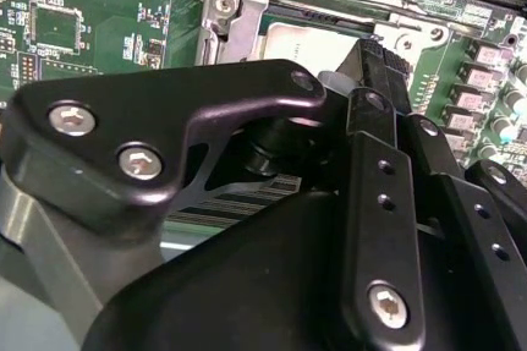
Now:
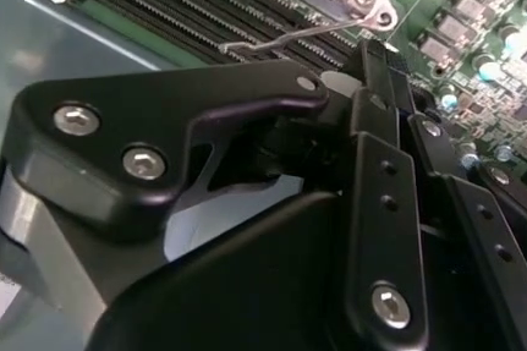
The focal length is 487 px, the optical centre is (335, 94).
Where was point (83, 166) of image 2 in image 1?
on the gripper
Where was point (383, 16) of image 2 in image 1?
hidden
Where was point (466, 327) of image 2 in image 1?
on the gripper
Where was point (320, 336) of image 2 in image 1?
on the gripper
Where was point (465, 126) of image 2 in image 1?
hidden
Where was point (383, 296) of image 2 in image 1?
on the gripper
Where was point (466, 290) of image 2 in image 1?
on the gripper
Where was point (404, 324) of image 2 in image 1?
on the gripper
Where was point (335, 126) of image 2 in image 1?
on the gripper
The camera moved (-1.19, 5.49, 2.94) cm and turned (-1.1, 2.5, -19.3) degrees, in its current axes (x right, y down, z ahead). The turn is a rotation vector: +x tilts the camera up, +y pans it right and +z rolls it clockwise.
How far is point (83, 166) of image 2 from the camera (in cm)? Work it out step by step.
Same point in image 1: it moves with the camera, so can't triangulate
Depth by eye ≈ 6.7 cm
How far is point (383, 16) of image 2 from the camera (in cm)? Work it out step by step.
Same point in image 1: hidden, so can't triangulate
Depth by eye ≈ 18.7 cm
